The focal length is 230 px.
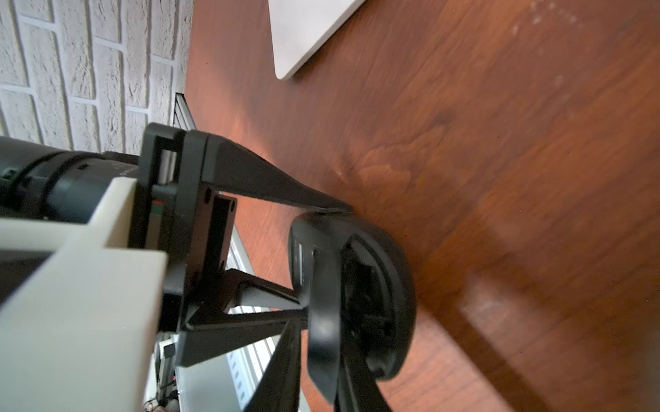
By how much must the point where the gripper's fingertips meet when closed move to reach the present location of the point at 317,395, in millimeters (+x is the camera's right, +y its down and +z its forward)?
(-4, 82, 77)

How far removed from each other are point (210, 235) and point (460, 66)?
0.511 feet

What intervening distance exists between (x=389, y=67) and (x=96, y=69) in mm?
653

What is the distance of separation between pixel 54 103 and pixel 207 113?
1.217ft

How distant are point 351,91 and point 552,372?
0.478 feet

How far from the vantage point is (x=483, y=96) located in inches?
3.54

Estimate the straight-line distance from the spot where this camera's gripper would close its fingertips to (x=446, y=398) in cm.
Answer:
6.2

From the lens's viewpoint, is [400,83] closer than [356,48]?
Yes

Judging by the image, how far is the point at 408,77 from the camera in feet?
0.372

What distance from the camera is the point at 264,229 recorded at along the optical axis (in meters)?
0.237

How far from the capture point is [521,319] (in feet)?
0.269

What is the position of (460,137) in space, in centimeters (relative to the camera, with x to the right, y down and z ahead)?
(5.7, -2.6, 9.6)

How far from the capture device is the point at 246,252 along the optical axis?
0.890 ft

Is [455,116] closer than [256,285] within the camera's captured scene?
Yes

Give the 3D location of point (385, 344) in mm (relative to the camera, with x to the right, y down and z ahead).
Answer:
(25, 51, 90)

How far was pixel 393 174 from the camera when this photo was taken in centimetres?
12.1

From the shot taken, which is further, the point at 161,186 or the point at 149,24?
the point at 149,24

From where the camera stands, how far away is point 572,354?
2.86 inches

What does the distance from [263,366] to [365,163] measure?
0.738 ft

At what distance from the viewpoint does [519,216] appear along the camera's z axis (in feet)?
0.269

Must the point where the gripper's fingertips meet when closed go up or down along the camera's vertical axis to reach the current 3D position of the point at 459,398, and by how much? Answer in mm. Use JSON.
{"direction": "down", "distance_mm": 27}

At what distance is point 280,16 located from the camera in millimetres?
188

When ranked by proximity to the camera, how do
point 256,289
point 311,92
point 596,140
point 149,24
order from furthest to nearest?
1. point 149,24
2. point 311,92
3. point 256,289
4. point 596,140

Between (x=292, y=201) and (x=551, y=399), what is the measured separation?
118 mm

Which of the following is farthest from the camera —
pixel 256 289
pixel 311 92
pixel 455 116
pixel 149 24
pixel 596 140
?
pixel 149 24

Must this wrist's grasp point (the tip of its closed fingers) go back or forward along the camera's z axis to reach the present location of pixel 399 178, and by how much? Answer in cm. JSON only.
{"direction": "forward", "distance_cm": 2.3}

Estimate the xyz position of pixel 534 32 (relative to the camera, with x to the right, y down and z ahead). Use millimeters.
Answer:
(72, -54, 78)
